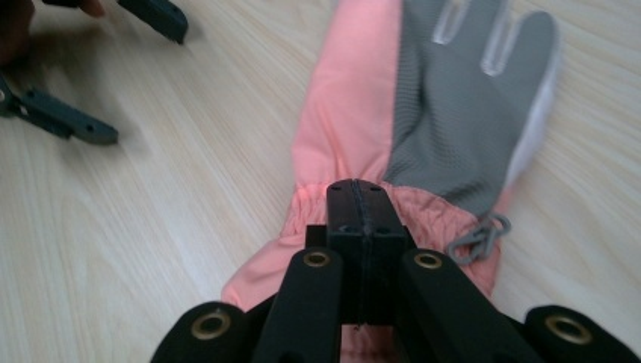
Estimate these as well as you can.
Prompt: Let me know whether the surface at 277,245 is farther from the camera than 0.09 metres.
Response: Yes.

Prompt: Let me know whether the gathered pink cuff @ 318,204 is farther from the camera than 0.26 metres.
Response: No.

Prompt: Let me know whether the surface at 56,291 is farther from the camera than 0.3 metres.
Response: No.

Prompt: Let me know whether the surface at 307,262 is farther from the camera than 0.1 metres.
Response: No.

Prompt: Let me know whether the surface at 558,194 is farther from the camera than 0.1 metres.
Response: Yes.

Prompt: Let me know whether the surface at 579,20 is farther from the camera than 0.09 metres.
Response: Yes.

